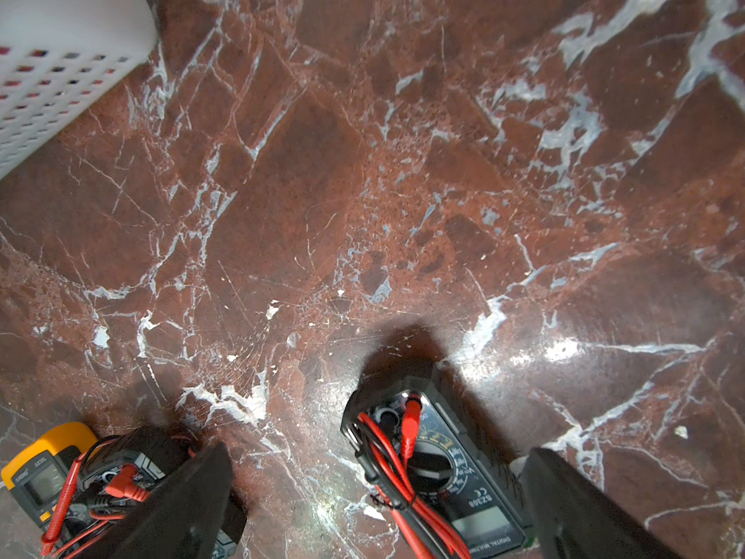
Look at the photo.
Operator: How far off is the white basket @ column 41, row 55 from the hand's fingertips?
Robot: 195 millimeters.
Operator: In the approach direction, what's the distance between the fingertips and the dark multimeter @ column 35, row 474?
Robot: Estimated 104 millimeters.
Operator: Vertically, in the gripper's view, how far is the dark multimeter @ column 35, row 474 from the jaws' center line?
Robot: Shift 167 millimeters down to line up.
Operator: Relative to my gripper, is the dark multimeter @ column 35, row 474 on the left or the right?
Robot: The answer is left.
